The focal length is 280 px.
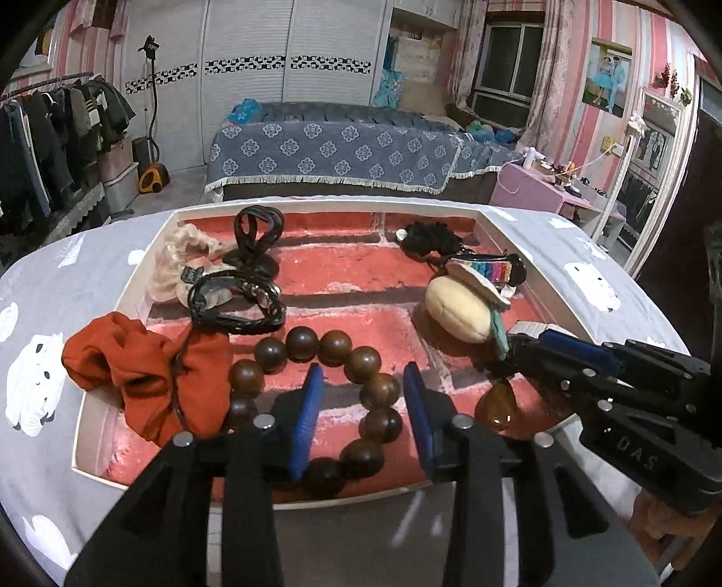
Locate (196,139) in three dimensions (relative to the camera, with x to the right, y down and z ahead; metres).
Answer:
(-1.805, -1.721, 2.295)

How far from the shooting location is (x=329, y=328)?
0.592ft

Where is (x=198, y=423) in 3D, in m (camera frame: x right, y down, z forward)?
(-0.071, 0.055, 0.097)

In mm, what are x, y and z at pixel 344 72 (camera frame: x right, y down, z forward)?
(-184, -2486, 2340)

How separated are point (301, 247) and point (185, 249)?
104 mm

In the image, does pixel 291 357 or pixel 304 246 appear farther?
pixel 304 246

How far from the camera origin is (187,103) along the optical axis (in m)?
1.98

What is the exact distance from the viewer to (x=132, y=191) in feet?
6.11

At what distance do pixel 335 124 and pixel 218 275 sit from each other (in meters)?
1.20

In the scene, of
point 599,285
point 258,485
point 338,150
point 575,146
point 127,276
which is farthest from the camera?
point 575,146

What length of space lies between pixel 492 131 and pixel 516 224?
258.3cm

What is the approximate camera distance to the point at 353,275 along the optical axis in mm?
224

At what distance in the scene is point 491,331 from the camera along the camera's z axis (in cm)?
15.6

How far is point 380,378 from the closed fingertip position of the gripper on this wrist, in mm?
17

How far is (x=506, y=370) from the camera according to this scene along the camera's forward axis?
0.16m

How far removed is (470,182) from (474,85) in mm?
2124

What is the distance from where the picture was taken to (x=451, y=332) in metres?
0.17

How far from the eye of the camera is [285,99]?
7.831 ft

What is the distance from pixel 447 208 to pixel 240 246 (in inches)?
8.44

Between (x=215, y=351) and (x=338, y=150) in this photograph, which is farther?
(x=338, y=150)

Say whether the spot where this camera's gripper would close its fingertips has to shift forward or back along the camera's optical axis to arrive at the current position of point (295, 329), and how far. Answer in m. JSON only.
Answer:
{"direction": "forward", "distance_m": 0.025}

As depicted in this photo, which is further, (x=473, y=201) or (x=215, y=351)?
(x=473, y=201)

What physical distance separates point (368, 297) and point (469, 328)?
80mm

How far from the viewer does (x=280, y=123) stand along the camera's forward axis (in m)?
1.02

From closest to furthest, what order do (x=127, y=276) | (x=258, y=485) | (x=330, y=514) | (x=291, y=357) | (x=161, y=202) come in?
(x=258, y=485) → (x=330, y=514) → (x=291, y=357) → (x=127, y=276) → (x=161, y=202)

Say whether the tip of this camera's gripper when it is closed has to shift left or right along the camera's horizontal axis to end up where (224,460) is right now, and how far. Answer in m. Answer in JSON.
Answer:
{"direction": "left", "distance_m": 0.039}

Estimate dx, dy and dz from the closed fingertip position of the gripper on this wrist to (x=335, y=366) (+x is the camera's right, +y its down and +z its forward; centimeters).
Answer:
(-1.4, 0.6, 2.8)
